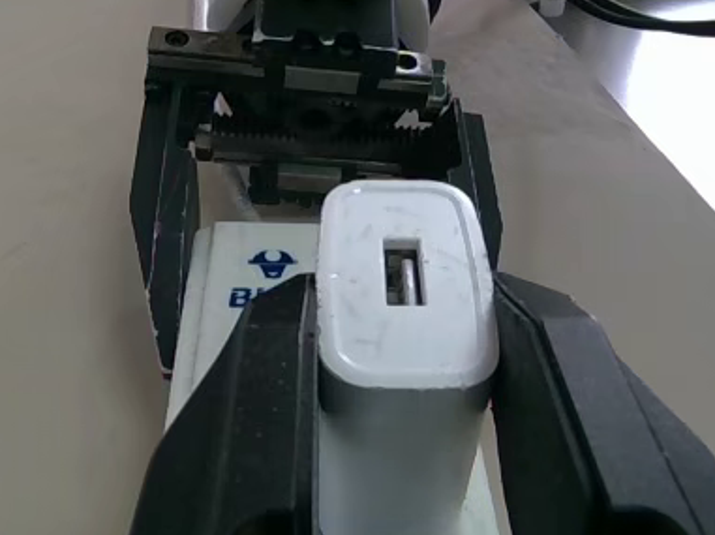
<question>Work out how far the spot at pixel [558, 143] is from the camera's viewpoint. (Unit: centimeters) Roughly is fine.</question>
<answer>25 centimeters</answer>
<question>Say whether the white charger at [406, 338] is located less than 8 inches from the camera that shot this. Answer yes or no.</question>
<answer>yes</answer>
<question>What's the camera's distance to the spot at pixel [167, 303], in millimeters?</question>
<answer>166 millimeters</answer>
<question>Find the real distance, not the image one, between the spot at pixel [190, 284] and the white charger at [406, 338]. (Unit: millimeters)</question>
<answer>82 millimeters</answer>
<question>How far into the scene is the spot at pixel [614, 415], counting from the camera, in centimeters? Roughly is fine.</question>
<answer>7 centimeters</answer>
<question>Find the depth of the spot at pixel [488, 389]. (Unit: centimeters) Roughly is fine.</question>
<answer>9 centimeters</answer>
